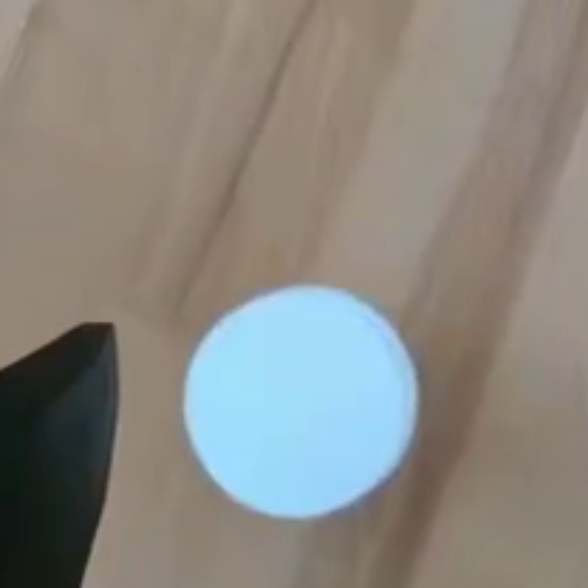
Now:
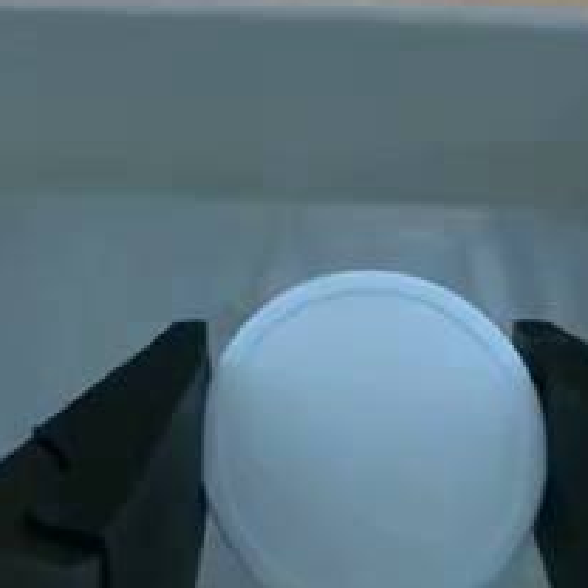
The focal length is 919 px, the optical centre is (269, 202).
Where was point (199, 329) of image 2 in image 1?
on the gripper
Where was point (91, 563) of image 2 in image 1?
on the gripper
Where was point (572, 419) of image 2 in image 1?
on the gripper
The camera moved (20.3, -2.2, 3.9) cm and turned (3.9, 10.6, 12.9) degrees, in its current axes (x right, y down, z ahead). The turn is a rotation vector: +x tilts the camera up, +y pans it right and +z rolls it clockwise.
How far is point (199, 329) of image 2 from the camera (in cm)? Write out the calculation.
Same point in image 1: it moves with the camera, so can't triangulate
Depth by eye ~ 10.4 cm
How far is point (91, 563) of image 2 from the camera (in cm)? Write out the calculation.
Same point in image 1: it moves with the camera, so can't triangulate
Depth by eye ~ 5.8 cm
